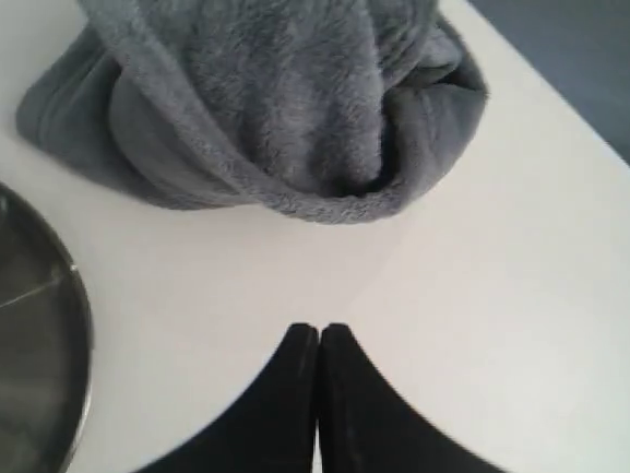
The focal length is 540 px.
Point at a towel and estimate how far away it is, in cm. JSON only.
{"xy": [324, 111], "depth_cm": 21.8}
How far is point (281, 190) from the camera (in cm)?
22.5
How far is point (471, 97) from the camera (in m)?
0.28
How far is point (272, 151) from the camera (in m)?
0.23
